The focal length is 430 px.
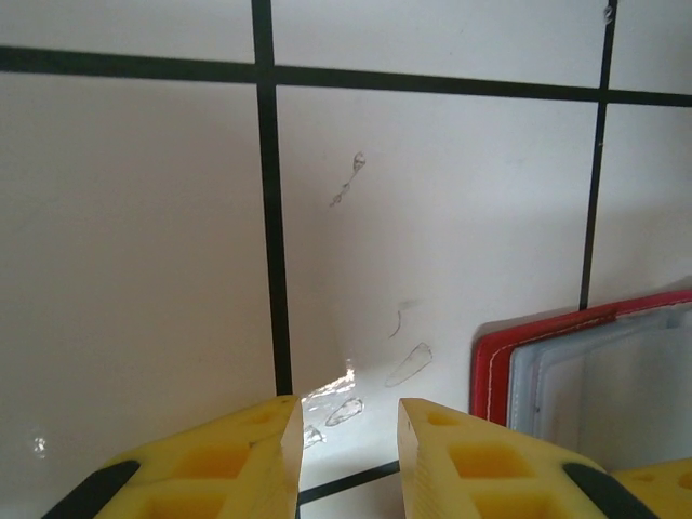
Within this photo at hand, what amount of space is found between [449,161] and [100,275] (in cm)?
8.2

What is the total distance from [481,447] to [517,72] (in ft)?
0.301

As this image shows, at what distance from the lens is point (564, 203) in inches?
4.94

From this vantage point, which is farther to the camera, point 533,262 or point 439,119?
point 533,262

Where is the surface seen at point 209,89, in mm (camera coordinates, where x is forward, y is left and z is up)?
(82, 26, 33)

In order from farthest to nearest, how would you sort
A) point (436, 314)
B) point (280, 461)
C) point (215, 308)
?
point (436, 314) > point (215, 308) > point (280, 461)

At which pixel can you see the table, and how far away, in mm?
(142, 239), 82 mm

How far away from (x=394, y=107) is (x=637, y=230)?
3.93 inches

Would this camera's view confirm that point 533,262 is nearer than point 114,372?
No

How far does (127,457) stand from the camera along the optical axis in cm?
6.6

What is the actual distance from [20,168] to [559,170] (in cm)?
12.8

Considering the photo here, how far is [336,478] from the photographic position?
0.364ft

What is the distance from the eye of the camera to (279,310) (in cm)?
9.6

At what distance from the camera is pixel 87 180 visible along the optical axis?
7.7cm

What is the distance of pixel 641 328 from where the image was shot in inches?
5.61

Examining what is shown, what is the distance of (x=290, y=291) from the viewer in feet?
0.316

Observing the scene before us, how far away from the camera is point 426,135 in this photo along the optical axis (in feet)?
0.337

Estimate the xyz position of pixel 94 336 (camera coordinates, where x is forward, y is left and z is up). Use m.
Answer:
(0.082, 0.048, -0.014)
